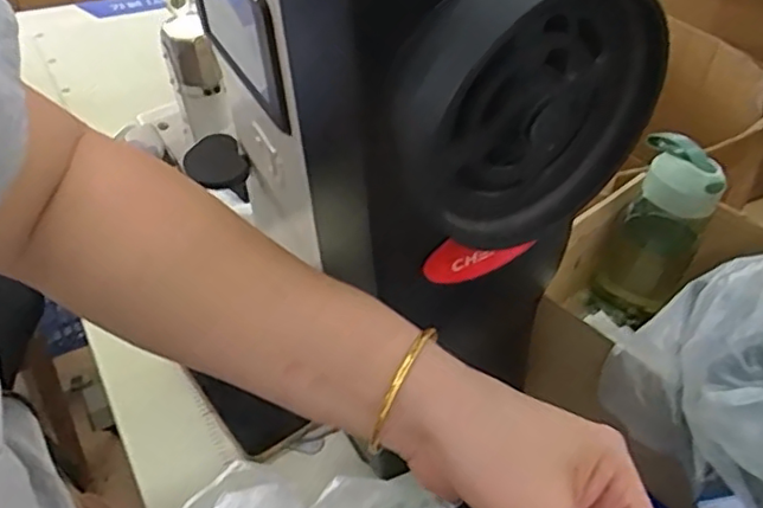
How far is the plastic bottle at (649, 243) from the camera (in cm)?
64.0
